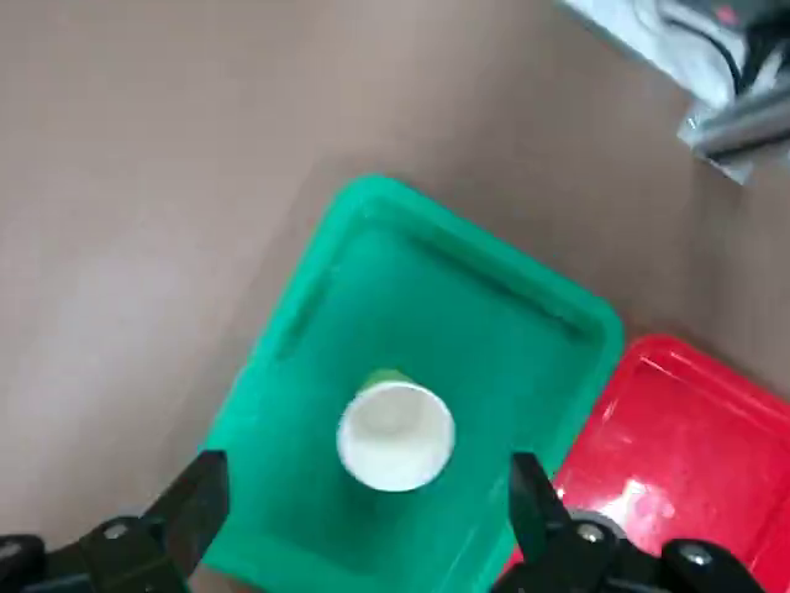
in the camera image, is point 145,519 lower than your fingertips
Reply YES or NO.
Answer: YES.
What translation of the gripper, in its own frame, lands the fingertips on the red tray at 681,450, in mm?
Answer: In the gripper frame, the offset from the fingertips to the red tray at 681,450 is 265 mm to the right, 119 mm down and 272 mm forward.
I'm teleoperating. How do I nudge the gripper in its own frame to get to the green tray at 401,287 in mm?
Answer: I'd say 8 mm to the right, 32 mm up and 257 mm forward.
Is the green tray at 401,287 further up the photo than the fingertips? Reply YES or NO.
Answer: YES.
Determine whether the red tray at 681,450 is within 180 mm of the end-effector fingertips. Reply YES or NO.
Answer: NO
